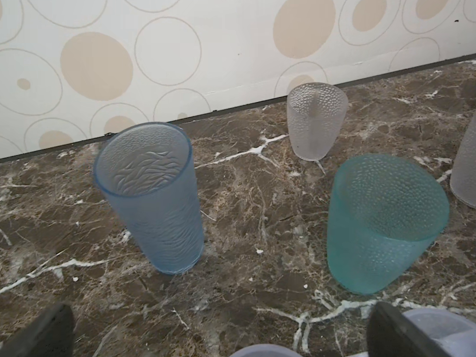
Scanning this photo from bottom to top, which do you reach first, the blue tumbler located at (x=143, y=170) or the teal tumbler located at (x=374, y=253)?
the teal tumbler
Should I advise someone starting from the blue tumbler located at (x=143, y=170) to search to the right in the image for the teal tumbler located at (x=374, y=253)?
yes
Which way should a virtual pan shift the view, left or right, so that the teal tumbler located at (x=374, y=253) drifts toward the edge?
left
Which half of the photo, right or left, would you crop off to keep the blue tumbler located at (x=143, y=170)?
right
